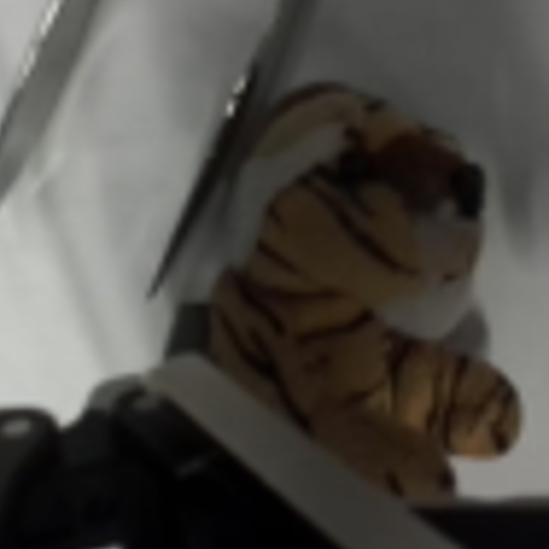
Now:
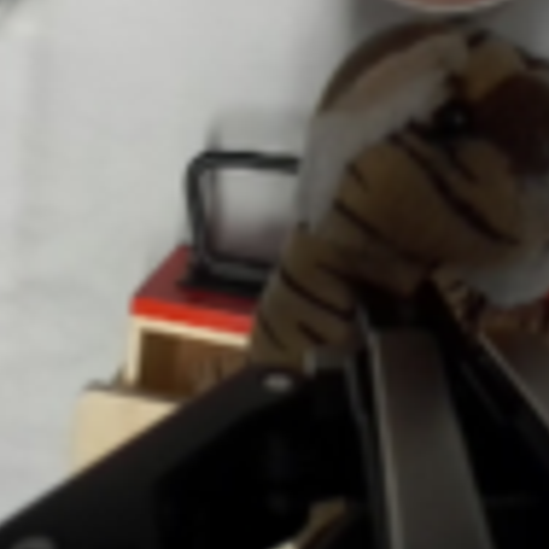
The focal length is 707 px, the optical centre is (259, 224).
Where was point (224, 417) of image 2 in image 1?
on the gripper
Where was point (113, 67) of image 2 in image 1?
hidden
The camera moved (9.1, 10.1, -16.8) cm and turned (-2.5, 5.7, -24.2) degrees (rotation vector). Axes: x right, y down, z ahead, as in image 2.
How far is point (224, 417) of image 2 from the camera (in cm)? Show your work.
In image 1: it moves with the camera, so can't triangulate
Depth by eye ≈ 10.2 cm
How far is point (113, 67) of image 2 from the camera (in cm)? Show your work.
In image 1: hidden, so can't triangulate
Depth by eye ≈ 38.3 cm
